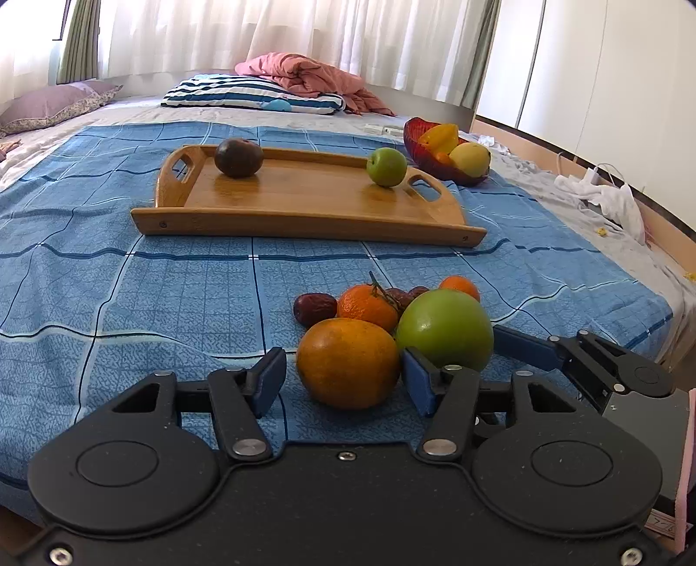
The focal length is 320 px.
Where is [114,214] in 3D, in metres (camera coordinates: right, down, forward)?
(-0.243, -0.062, 0.272)

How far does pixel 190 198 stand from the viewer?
1.069 ft

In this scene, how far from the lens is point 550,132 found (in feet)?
3.876

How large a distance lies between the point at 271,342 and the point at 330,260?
11.3 centimetres

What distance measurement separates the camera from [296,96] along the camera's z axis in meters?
1.099

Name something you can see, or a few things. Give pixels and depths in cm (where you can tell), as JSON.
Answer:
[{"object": "wide bed", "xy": [131, 279], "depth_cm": 20.6}, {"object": "purple pillow", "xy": [52, 107]}, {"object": "crumpled pink blanket", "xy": [305, 79], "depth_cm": 108.8}, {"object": "striped pillow", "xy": [248, 94], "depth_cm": 103.8}]

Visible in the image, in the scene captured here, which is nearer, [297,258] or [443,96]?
[297,258]

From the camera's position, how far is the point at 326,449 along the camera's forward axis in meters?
0.060

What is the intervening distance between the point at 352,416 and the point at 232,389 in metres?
0.093

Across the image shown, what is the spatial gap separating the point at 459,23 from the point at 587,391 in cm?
216.8

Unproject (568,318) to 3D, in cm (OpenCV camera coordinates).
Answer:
(21.8, 4.4, 26.3)

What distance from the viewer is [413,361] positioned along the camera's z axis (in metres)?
0.127

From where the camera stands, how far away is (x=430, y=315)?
17.0cm

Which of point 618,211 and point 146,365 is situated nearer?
point 146,365

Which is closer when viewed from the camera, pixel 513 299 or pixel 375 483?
pixel 375 483

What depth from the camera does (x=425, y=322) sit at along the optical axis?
16.9cm

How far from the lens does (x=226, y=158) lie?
1.227 ft

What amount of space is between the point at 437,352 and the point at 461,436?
10.1 cm
